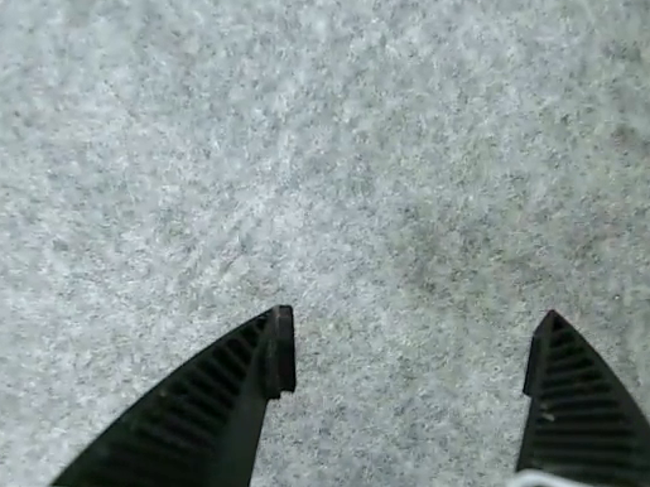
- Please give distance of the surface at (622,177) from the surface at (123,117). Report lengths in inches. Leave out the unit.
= 6.1
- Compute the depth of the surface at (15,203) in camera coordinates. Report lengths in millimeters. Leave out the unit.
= 176
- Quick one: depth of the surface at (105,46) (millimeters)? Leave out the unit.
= 168
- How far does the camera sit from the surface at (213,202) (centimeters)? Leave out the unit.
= 18.3
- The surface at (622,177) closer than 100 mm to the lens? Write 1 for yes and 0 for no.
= 0
